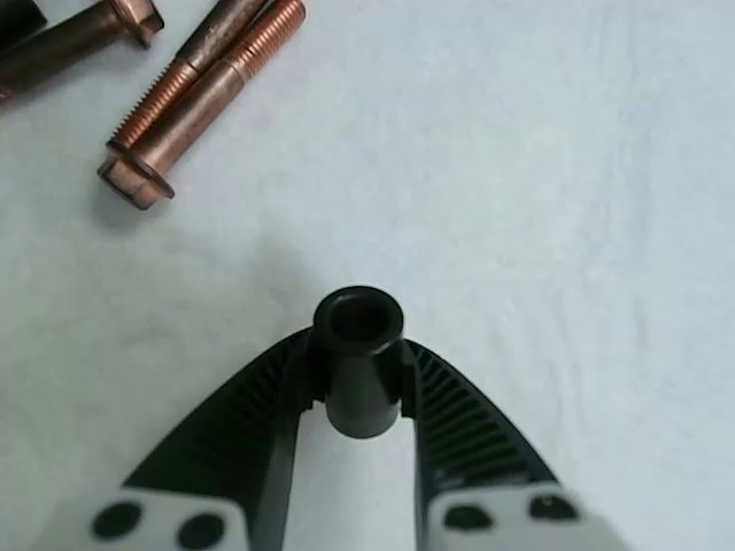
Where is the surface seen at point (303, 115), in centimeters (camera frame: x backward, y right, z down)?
(-15.1, -2.2, -4.7)

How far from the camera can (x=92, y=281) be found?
0.14 meters

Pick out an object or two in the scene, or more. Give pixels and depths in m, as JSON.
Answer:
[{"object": "sleeve", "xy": [360, 362], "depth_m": 0.108}]

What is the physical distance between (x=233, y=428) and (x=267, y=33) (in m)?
0.11

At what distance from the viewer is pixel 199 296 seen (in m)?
0.14

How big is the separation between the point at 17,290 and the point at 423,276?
0.360 ft

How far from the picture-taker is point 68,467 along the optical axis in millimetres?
135

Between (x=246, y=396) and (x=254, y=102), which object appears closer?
(x=246, y=396)

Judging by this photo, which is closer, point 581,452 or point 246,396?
point 246,396

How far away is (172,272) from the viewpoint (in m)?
0.14

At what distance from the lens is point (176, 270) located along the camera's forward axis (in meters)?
0.14

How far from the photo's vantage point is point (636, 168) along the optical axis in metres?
0.16

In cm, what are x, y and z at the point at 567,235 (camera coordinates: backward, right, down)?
(-15.4, 5.6, -1.2)

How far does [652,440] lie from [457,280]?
0.236 ft

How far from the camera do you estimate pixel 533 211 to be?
0.505 ft

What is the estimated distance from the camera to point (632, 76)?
6.36 inches

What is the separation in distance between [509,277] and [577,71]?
6.8cm
